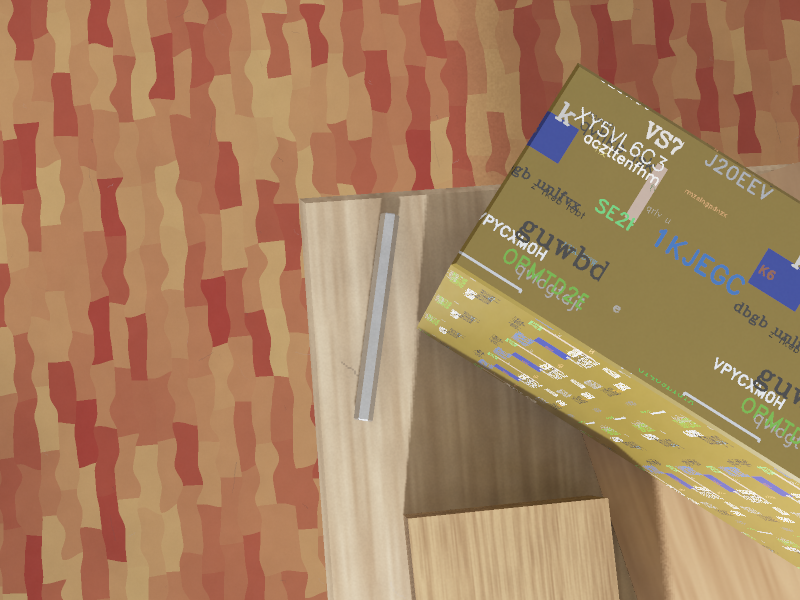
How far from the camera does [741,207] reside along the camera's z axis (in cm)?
42.8

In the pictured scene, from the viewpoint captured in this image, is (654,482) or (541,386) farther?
(654,482)

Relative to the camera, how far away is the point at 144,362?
4.663 ft

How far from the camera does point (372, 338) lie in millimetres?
624

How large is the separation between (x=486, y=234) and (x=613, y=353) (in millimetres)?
39

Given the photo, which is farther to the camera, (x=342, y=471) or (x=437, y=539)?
(x=342, y=471)

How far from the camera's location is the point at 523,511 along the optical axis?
58.1cm

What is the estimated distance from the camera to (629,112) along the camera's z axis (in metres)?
0.429

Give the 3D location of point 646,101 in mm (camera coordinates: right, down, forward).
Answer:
(188, -152, 1449)

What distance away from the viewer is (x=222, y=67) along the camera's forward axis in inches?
56.77

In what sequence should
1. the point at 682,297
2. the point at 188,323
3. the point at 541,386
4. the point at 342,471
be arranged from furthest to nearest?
the point at 188,323 → the point at 342,471 → the point at 541,386 → the point at 682,297

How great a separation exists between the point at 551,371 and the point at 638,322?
8.6 cm

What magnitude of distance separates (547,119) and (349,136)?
101.8cm

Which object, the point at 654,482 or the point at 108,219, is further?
the point at 108,219

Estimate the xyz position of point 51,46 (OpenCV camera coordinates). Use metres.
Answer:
(-0.265, -0.192, 1.439)

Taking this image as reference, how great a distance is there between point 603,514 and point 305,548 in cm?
85.0

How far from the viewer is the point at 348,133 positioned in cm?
144.1

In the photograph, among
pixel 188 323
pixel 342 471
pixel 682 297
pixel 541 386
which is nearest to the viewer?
pixel 682 297

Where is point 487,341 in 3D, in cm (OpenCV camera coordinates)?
(2.5, 1.2, 53.4)

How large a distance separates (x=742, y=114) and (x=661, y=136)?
1048mm

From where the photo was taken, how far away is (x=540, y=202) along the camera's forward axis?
16.79 inches

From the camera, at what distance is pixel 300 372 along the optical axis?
142.4 centimetres

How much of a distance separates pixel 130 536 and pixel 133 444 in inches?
2.69
